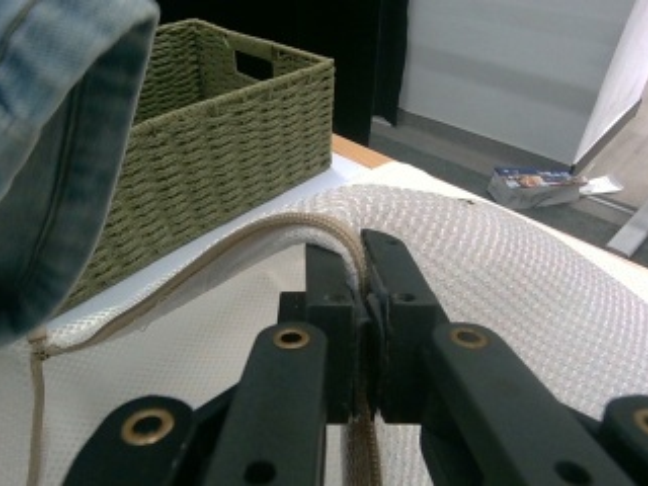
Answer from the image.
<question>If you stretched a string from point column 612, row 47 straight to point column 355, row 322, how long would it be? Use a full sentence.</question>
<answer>Point column 355, row 322 lies at a distance from point column 612, row 47 of about 1.553 m.</answer>
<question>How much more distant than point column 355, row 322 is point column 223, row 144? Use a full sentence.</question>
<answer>The front-to-back separation from point column 355, row 322 back to point column 223, row 144 is 0.294 m.</answer>
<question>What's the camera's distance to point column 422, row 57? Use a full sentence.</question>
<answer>In this image, the depth of point column 422, row 57 is roughly 1.632 m.</answer>
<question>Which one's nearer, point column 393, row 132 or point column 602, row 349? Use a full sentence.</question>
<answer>Of point column 393, row 132 and point column 602, row 349, the one in front from the camera's view is point column 602, row 349.</answer>
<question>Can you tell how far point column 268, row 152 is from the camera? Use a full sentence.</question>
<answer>The depth of point column 268, row 152 is 0.413 m.</answer>
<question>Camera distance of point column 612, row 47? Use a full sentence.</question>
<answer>As far as I can tell, point column 612, row 47 is 1.268 m from the camera.</answer>
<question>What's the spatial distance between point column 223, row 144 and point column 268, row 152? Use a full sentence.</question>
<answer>The actual distance between point column 223, row 144 and point column 268, row 152 is close to 0.051 m.</answer>
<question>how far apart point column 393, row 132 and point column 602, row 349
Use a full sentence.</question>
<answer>The actual distance between point column 393, row 132 and point column 602, row 349 is close to 1.710 m.</answer>
